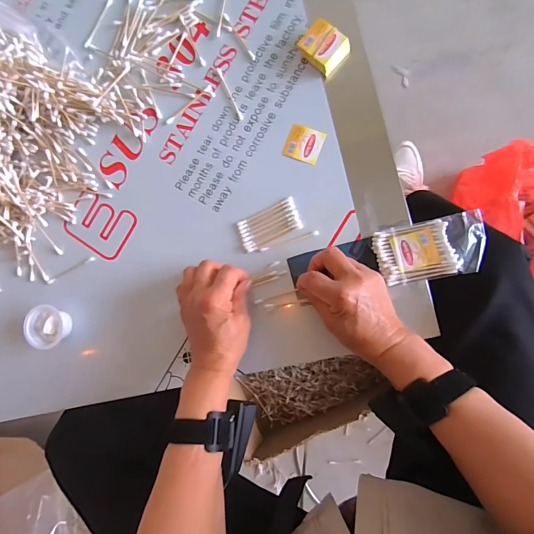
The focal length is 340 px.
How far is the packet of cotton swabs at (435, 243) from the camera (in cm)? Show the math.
Endpoints: (376, 261), (486, 236)
Physical span ≈ 12.3 cm
Span in pixels = sqrt((486 - 376)^2 + (261 - 236)^2) = 113 px
Depth = focal length * physical span / span in pixels = 340 * 12.3 / 113 = 37.0 cm
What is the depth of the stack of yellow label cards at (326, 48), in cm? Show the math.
Endpoints: (305, 31), (342, 62)
Physical span ≈ 5.6 cm
Span in pixels = sqrt((342 - 305)^2 + (62 - 31)^2) = 48 px
Depth = focal length * physical span / span in pixels = 340 * 5.6 / 48 = 39.7 cm
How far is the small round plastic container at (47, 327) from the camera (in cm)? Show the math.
Endpoints: (22, 327), (72, 327)
Physical span ≈ 6.4 cm
Span in pixels = 72 - 22 = 50 px
Depth = focal length * physical span / span in pixels = 340 * 6.4 / 50 = 43.5 cm
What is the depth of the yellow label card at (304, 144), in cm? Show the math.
Endpoints: (286, 138), (321, 150)
Physical span ≈ 4.4 cm
Span in pixels = sqrt((321 - 286)^2 + (150 - 138)^2) = 37 px
Depth = focal length * physical span / span in pixels = 340 * 4.4 / 37 = 40.4 cm
